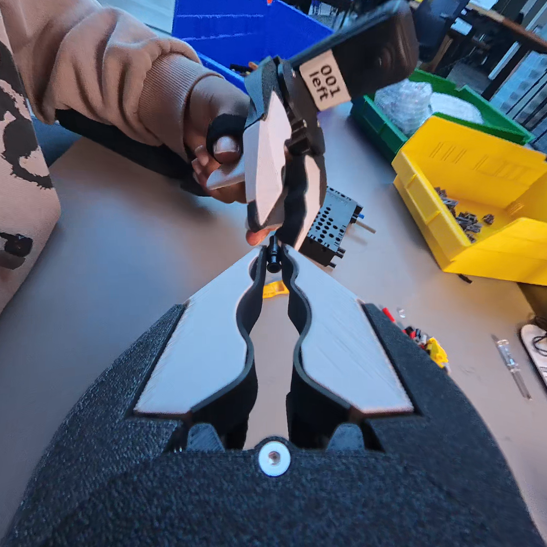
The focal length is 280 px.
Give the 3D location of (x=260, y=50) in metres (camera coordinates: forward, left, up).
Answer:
(0.594, 0.027, 0.464)

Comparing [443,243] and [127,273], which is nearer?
[127,273]

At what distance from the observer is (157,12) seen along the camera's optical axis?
261.1 cm

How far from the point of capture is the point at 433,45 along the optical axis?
2.812 metres

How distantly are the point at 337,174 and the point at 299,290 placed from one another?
1.219 ft

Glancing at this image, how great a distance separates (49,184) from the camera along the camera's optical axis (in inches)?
8.67

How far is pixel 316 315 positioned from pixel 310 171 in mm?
148

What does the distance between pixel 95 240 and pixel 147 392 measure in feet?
0.690

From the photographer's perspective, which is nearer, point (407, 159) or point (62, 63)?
point (62, 63)

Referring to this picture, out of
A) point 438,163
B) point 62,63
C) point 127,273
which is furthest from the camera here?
point 438,163

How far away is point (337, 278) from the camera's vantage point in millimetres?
292

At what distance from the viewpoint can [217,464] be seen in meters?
0.050

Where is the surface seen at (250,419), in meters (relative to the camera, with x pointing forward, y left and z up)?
(0.187, 0.015, -0.097)

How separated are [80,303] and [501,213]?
2.157 feet

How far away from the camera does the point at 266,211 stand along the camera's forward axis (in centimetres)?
14.9

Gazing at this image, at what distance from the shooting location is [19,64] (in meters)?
0.259

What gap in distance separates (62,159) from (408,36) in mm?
310

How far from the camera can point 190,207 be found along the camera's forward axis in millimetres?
292

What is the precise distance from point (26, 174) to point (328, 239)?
0.248 m

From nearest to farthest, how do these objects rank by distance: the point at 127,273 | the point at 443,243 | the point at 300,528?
the point at 300,528 < the point at 127,273 < the point at 443,243

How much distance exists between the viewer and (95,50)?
25.9 centimetres

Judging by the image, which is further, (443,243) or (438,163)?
(438,163)

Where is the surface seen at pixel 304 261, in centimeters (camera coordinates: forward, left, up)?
(12.0, -1.4, 0.5)
